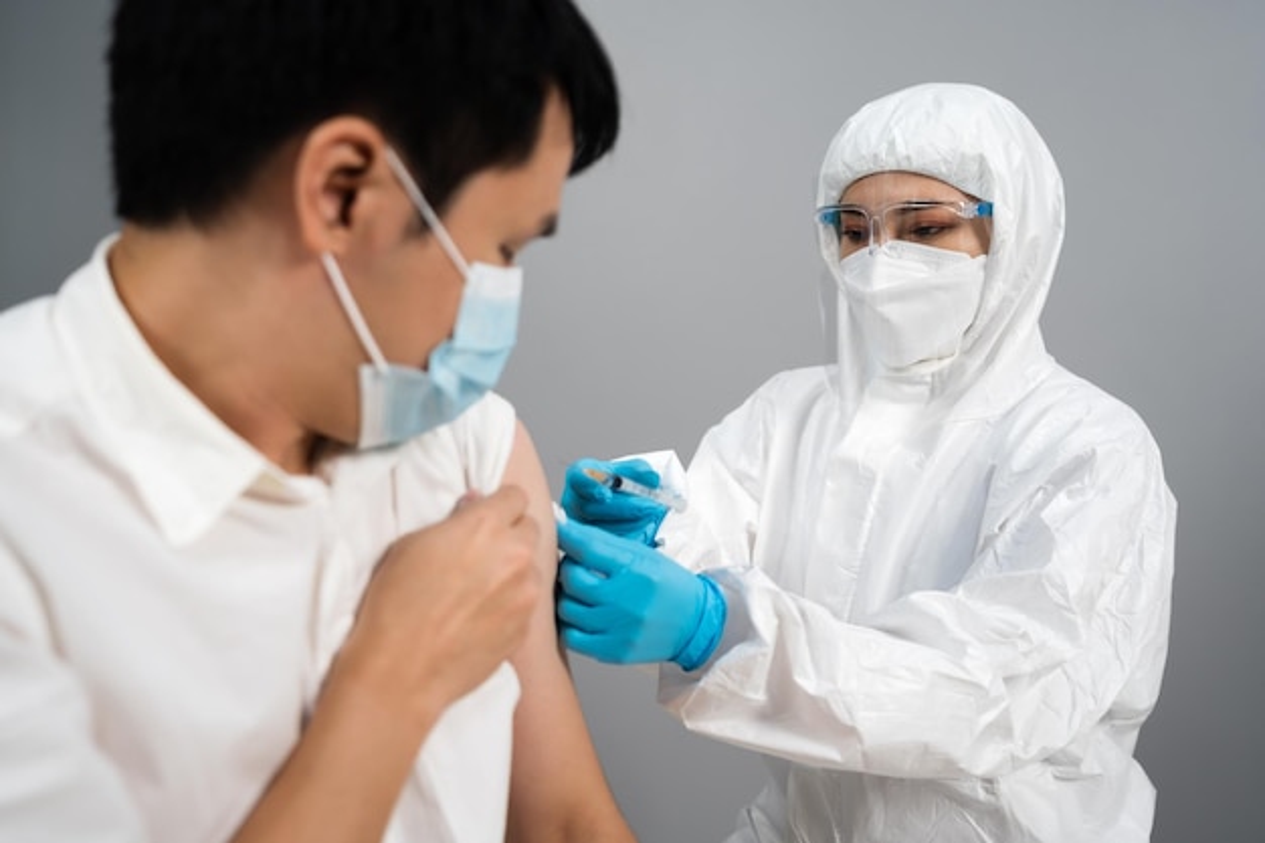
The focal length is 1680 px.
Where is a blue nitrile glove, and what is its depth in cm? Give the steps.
Location: (633, 601)
Edges: (560, 565), (718, 641)
Apparent size = √((718 − 560)² + (641 − 565)²) = 175 px
True size ≈ 13.3 cm
Depth = focal length × true size / apparent size = 1680 × 13.3 / 175 = 127.7 cm
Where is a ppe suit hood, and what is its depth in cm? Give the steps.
Location: (1015, 253)
Edges: (950, 83), (958, 415)
Apparent size = √((958 − 950)² + (415 − 83)²) = 332 px
True size ≈ 29.5 cm
Depth = focal length × true size / apparent size = 1680 × 29.5 / 332 = 149.3 cm
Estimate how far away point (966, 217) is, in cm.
148.9
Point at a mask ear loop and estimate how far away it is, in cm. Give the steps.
Location: (425, 211)
Edges: (386, 148), (467, 273)
Apparent size = √((467 − 386)² + (273 − 148)²) = 149 px
True size ≈ 8.4 cm
Depth = focal length × true size / apparent size = 1680 × 8.4 / 149 = 94.7 cm
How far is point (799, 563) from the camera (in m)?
1.529
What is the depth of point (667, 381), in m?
1.978
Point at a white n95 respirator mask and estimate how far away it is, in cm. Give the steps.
Location: (912, 300)
Edges: (845, 296), (979, 304)
Apparent size = √((979 − 845)² + (304 − 296)²) = 134 px
True size ≈ 11.8 cm
Depth = focal length × true size / apparent size = 1680 × 11.8 / 134 = 147.9 cm
